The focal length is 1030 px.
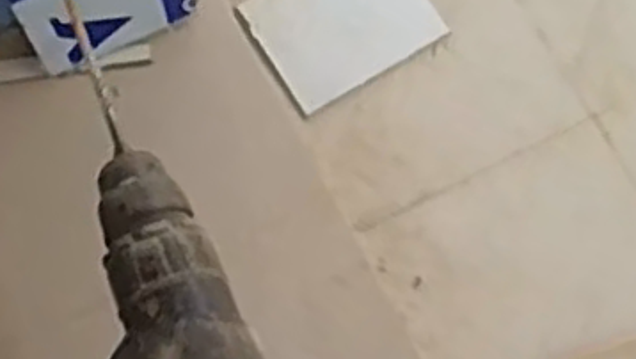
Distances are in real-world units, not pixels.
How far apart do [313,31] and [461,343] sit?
225mm

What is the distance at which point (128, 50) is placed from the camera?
25.93 inches

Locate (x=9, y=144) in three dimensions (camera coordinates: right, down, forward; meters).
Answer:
(-0.190, -0.021, 0.642)

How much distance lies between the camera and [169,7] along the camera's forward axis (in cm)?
65.3

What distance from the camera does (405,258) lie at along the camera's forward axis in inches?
24.95

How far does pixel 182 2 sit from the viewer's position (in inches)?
25.61

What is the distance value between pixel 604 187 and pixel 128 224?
1.052 ft

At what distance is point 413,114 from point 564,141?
0.327 feet

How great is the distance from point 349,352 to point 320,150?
130 mm

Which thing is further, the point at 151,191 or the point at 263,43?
the point at 263,43

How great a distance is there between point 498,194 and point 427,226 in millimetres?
51

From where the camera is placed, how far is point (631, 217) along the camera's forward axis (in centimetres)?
64.7

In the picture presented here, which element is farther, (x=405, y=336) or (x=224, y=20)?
(x=224, y=20)

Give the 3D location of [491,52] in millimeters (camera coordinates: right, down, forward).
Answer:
(115, -85, 683)

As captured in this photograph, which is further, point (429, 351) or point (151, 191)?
point (429, 351)

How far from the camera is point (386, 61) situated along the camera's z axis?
675 millimetres

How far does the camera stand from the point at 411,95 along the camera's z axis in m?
0.669

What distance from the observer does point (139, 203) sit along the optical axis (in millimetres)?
485

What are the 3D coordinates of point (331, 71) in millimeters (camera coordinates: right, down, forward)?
(9, -70, 670)

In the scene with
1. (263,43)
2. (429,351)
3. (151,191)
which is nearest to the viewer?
(151,191)

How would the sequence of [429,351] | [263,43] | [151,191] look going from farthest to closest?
1. [263,43]
2. [429,351]
3. [151,191]

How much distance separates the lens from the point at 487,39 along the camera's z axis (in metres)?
0.685

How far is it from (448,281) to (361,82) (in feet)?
0.465
